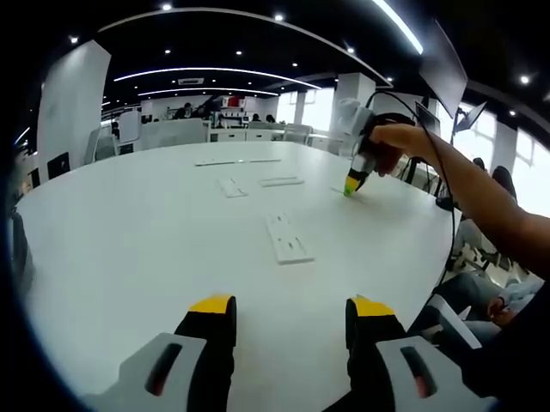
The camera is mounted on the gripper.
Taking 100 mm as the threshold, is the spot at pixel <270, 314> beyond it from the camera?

Yes.

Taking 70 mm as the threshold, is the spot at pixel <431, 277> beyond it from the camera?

Yes.

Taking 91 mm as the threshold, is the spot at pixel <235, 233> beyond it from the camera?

Yes.

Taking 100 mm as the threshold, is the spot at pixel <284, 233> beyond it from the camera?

Yes.

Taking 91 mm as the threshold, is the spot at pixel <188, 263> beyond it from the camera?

Yes.

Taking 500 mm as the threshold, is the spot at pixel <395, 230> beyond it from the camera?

No.

